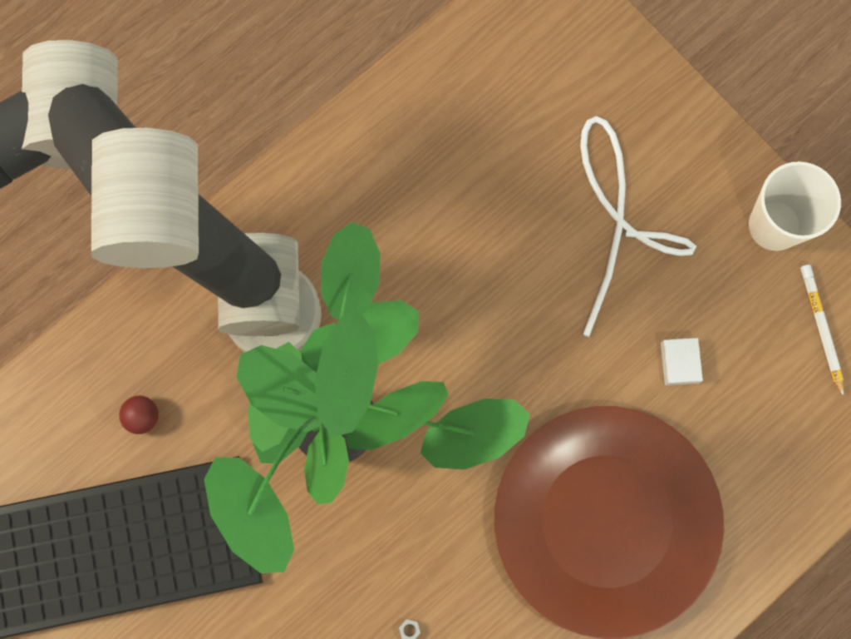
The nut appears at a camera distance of 1.27 metres.
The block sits 1.32 metres from the camera.
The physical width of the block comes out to 0.04 metres.
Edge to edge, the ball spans 0.04 metres.
